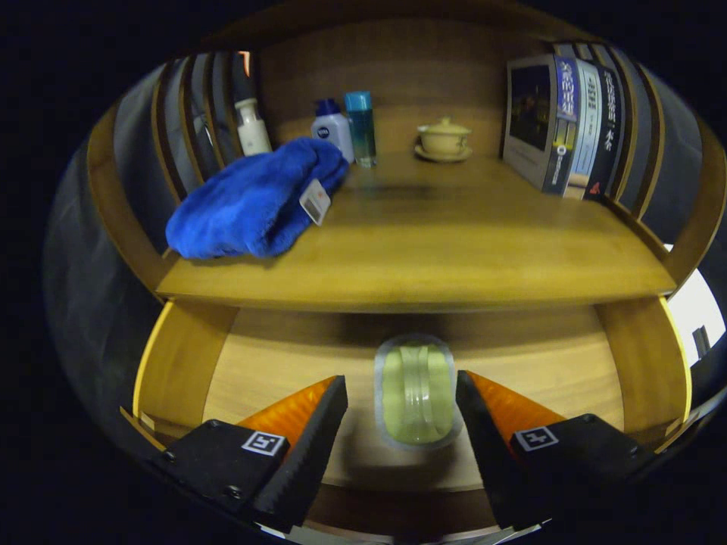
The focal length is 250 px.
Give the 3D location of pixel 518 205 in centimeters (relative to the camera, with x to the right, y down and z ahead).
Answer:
(16.2, -8.6, 21.9)

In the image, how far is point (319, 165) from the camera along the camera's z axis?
0.239 meters

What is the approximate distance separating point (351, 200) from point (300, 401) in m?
0.234

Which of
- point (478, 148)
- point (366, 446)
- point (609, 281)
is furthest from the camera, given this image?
point (478, 148)

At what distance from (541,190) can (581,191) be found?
0.063 m

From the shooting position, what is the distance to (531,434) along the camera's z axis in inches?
2.03

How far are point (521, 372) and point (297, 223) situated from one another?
0.902 feet

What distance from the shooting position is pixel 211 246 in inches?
7.34

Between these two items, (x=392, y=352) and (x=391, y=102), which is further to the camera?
(x=391, y=102)

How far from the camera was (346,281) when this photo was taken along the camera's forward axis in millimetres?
171

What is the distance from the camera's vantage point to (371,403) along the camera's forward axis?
0.210 metres

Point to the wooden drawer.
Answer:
(191, 363)

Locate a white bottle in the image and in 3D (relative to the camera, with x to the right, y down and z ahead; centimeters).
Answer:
(252, 125), at (-18.8, -26.5, 29.4)

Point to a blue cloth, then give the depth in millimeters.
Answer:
[251,200], 177 millimeters

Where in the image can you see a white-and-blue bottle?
(332, 129)

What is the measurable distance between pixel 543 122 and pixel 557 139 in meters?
0.039

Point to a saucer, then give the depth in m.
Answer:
(443, 157), 0.319 m

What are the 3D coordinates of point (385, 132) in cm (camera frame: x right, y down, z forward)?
(2.8, -29.1, 38.1)

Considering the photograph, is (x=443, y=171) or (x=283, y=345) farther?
(x=443, y=171)

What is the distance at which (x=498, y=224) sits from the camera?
196 mm

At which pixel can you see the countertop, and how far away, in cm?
(425,258), 17.5 cm

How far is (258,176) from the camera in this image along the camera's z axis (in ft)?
0.642

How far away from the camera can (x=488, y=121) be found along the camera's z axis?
0.323 metres
